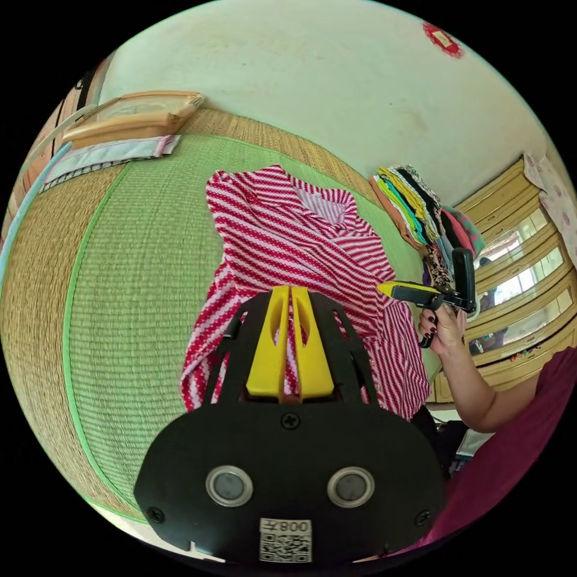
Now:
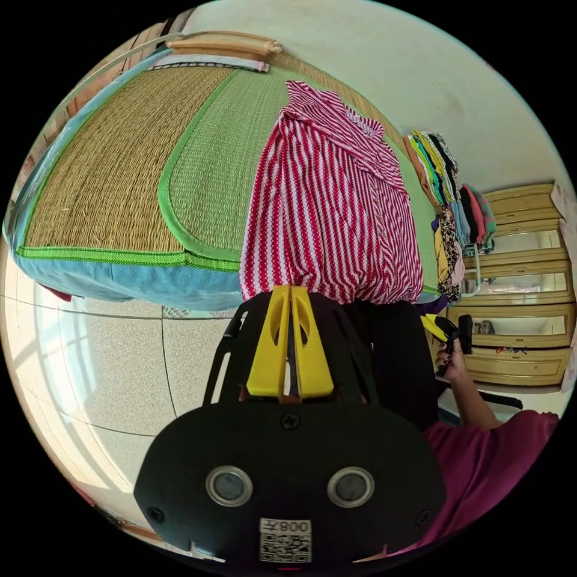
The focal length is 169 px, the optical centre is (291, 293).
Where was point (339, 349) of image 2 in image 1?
on the gripper
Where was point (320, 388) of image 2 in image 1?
on the gripper
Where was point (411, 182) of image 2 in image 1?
[394, 244]
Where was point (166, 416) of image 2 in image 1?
out of view
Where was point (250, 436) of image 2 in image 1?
on the gripper
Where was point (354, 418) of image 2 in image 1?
on the gripper
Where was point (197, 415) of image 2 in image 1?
on the gripper
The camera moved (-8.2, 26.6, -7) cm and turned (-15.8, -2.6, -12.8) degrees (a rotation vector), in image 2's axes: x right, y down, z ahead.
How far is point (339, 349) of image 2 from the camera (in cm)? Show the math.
In image 1: it moves with the camera, so can't triangulate
Depth ≈ 7.8 cm
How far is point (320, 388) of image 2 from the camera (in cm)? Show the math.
In image 1: it moves with the camera, so can't triangulate
Depth ≈ 6.2 cm
